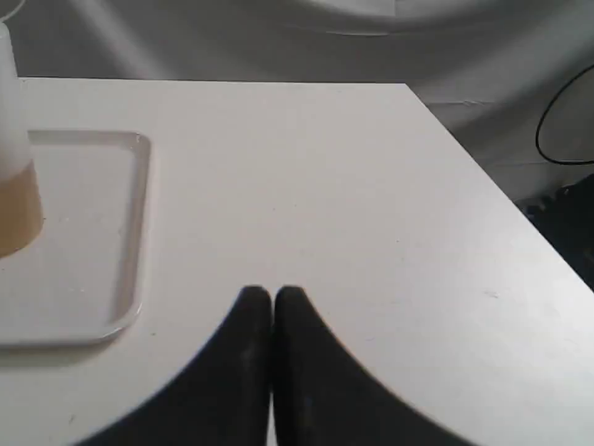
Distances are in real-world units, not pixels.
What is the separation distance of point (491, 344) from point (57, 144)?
374mm

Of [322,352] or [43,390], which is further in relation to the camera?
[43,390]

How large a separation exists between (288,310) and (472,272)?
12.89 inches

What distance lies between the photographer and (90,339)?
300 millimetres

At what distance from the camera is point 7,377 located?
0.895 feet

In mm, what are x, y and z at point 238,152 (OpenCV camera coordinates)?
(-54, -64, 504)

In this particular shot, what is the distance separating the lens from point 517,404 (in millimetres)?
311

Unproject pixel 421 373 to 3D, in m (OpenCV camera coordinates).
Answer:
(0.069, 0.084, 0.318)

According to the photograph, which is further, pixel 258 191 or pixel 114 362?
pixel 258 191

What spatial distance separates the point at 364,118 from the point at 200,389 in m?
0.560

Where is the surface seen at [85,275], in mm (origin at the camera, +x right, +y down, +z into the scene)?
(-132, 33, 341)

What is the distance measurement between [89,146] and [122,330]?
0.222m

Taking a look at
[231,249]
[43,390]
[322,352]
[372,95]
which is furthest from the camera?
[372,95]

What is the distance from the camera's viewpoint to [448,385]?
31.4 cm

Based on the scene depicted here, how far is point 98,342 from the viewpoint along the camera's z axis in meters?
0.299

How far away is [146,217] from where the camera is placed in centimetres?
39.9

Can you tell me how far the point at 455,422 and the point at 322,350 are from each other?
233 mm

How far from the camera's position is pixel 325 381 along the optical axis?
0.262ft

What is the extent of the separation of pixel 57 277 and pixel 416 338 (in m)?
0.222

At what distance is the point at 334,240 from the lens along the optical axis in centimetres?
41.2

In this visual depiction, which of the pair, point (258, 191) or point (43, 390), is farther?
point (258, 191)

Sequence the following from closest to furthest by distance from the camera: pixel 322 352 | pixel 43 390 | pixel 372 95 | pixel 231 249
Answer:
pixel 322 352 → pixel 43 390 → pixel 231 249 → pixel 372 95

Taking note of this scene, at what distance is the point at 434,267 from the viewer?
403 millimetres
